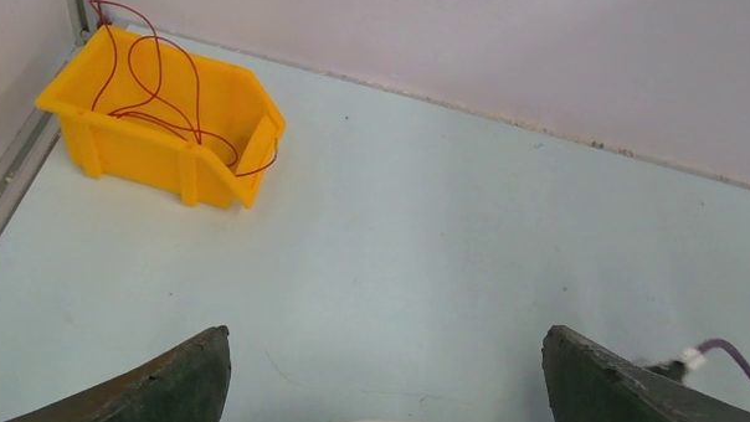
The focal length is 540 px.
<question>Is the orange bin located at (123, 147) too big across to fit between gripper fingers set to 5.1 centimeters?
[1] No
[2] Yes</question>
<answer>[2]</answer>
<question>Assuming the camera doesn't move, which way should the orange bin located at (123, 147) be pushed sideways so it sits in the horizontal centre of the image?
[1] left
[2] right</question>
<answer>[2]</answer>
